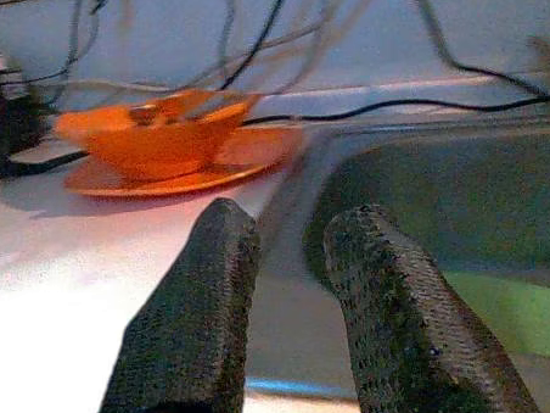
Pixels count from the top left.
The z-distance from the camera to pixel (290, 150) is 48.0 centimeters.
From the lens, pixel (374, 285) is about 8.1 centimeters away.
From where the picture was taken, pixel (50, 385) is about 19.5 centimeters away.
